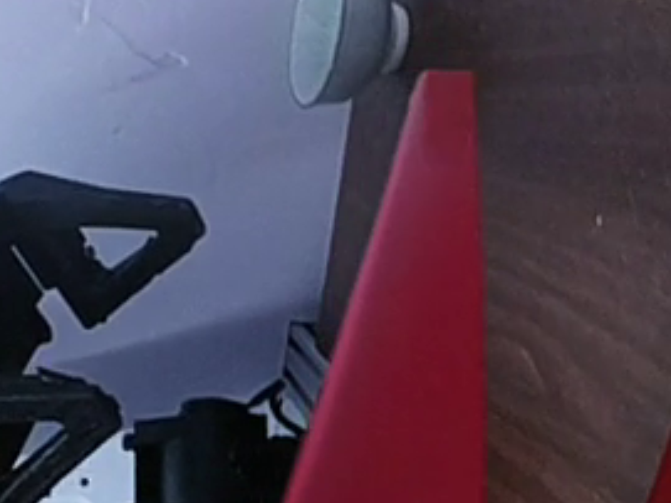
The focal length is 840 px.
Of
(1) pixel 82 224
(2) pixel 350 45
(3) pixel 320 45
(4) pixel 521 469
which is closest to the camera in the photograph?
(1) pixel 82 224

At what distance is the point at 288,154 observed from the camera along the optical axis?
69.0 centimetres

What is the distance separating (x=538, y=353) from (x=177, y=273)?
385 millimetres

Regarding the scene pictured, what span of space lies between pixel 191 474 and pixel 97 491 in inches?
2.34

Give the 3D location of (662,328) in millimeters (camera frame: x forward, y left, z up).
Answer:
(301, -124, -27)

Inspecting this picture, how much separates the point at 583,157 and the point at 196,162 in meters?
0.39

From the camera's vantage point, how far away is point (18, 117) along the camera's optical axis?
0.63 m

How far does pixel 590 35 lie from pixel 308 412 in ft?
1.36

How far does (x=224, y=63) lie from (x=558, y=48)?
0.34m

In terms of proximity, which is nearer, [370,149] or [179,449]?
[179,449]

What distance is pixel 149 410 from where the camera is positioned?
712 millimetres

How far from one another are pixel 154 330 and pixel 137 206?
16.71 inches

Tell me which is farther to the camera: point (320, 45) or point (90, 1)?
point (90, 1)

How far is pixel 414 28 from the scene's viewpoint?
548 millimetres

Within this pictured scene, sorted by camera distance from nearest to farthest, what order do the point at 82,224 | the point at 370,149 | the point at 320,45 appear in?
the point at 82,224
the point at 320,45
the point at 370,149

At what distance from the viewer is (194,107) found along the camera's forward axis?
66.4cm

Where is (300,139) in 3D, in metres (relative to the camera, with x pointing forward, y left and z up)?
(0.689, 0.028, 0.092)

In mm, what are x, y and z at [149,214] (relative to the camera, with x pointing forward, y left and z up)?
(289, 64, 14)

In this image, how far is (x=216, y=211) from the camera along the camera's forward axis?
690 mm

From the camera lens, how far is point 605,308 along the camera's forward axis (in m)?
0.34

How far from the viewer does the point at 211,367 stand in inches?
28.24

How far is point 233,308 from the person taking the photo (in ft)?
2.33

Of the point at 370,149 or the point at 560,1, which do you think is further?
the point at 370,149
